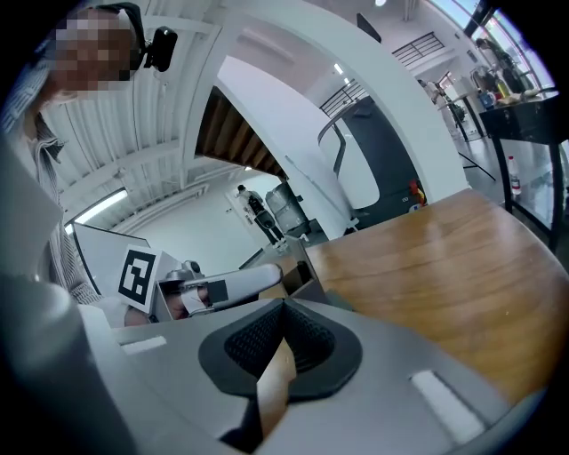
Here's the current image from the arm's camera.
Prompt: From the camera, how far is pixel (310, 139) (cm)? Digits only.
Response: 149.8

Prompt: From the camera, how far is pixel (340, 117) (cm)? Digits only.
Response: 84.3

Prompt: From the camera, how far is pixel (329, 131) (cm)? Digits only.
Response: 98.0

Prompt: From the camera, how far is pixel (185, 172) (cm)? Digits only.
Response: 207.2

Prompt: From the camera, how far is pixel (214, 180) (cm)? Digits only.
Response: 349.4

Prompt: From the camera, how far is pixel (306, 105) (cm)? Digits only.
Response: 213.1

